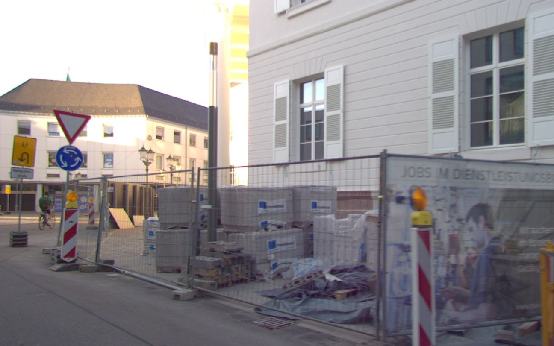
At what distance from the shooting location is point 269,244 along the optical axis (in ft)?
25.9

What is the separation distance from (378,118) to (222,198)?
5250 mm

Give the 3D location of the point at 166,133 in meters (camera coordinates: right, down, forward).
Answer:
(-14.42, -4.92, 57.08)

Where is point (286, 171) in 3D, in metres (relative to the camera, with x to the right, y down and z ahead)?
(0.32, -0.04, 13.94)

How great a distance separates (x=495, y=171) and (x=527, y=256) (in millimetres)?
1006

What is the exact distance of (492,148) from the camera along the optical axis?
9457 millimetres

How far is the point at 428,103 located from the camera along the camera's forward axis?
10.4 m

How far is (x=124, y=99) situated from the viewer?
58.5m

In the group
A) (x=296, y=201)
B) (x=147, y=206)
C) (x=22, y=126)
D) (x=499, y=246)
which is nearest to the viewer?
(x=499, y=246)

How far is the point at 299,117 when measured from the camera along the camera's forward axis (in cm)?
1405

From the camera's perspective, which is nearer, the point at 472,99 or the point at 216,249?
the point at 216,249

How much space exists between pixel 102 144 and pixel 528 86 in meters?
53.2

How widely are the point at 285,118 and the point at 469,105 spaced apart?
19.3 ft

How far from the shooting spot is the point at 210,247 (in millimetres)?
7429

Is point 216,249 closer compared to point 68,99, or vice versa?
point 216,249

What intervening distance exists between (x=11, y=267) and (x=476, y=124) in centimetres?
1063

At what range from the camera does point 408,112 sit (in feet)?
35.6

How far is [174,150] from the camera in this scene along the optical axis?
192 ft

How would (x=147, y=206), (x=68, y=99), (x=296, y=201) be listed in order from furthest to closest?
(x=68, y=99)
(x=147, y=206)
(x=296, y=201)

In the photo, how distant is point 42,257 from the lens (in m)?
10.8

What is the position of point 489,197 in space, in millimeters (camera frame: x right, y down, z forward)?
(2298, 257, 4459)

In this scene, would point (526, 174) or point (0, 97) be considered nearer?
point (526, 174)

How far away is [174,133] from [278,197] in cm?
5481
